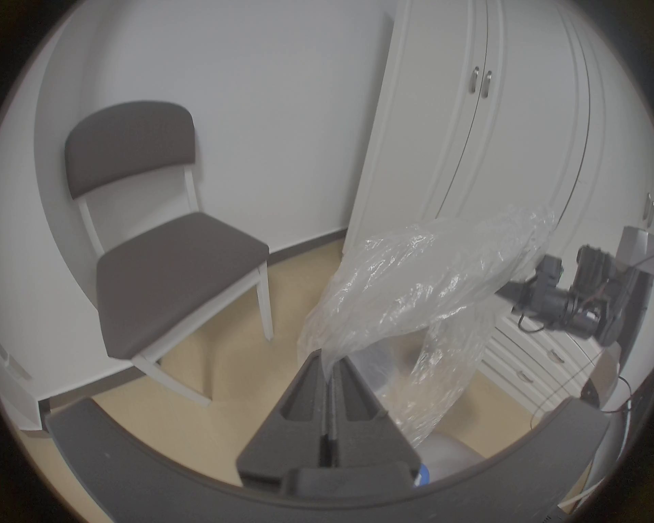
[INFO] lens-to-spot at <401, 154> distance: 61.3 centimetres
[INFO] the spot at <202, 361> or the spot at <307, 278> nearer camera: the spot at <202, 361>
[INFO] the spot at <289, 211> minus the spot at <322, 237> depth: -32.0 centimetres
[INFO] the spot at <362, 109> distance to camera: 78.0 centimetres
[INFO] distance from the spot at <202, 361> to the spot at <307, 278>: 64.6 centimetres
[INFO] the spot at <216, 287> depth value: 29.1 centimetres
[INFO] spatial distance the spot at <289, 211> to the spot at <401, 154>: 59.4 centimetres
